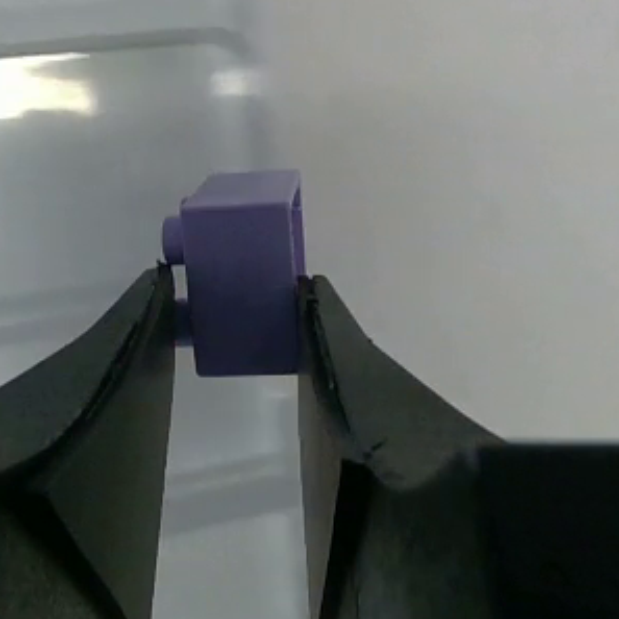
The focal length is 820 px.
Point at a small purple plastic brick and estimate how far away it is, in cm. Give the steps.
Location: (238, 242)
Edges: (187, 275), (303, 272)
Span in pixels = √((303 − 187)² + (275 − 272)²) = 116 px
Real span ≈ 2.0 cm
Depth = focal length × real span ÷ span in pixels = 820 × 2.0 ÷ 116 = 14.1 cm
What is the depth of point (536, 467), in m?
0.033
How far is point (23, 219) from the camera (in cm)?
30.5
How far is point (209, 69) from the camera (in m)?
0.321
